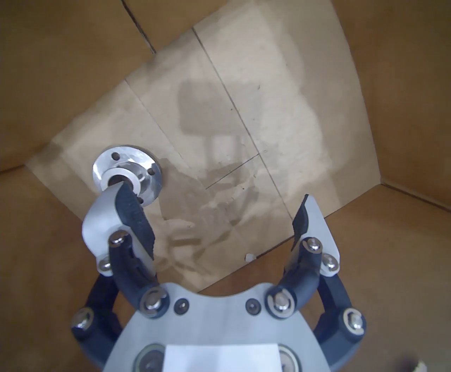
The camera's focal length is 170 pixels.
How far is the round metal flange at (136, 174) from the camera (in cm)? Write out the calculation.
Actual span ~ 5.6 cm
Edge pixels: (94, 161), (162, 183)
Span in pixels = sqrt((162 - 94)**2 + (183 - 161)**2) = 71 px
Depth = focal length * actual span / span in pixels = 170 * 5.6 / 71 = 13.4 cm
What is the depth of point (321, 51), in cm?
13.4
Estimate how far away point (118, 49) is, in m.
0.086
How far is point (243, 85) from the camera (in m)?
0.137
